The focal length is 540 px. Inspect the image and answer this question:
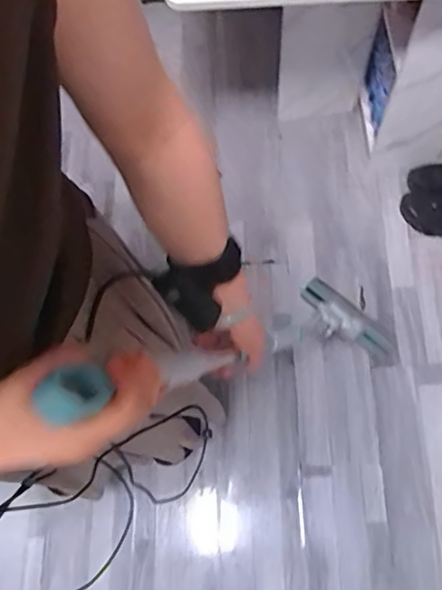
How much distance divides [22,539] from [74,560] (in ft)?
0.432

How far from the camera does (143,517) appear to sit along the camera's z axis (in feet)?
4.129

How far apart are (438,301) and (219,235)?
105.3cm

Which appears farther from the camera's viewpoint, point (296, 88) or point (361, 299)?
point (296, 88)

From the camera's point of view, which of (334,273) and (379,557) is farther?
(334,273)

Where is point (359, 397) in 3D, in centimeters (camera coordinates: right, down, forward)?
(34.5, 25.4, 133.1)

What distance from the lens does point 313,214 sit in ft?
4.952

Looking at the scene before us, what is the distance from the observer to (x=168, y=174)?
42.8 centimetres

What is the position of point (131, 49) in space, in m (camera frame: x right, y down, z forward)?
(-0.052, -0.145, 0.320)

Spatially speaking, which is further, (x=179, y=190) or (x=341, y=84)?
(x=341, y=84)

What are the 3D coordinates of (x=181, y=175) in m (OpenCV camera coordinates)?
(-0.031, -0.096, 0.436)

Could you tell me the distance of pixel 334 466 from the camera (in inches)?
50.41

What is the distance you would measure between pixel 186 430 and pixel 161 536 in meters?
0.309

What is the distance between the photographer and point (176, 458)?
1.108 metres

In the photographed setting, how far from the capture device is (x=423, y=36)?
3.693 ft

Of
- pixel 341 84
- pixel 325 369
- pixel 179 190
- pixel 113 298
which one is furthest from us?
pixel 341 84

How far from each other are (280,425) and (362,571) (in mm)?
361

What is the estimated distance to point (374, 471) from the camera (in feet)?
4.134

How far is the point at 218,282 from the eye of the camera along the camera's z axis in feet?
1.762

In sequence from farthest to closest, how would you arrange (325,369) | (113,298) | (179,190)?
(325,369), (113,298), (179,190)

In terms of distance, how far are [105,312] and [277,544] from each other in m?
0.908

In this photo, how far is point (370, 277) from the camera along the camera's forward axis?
1428 mm

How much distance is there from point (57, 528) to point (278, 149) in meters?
1.148
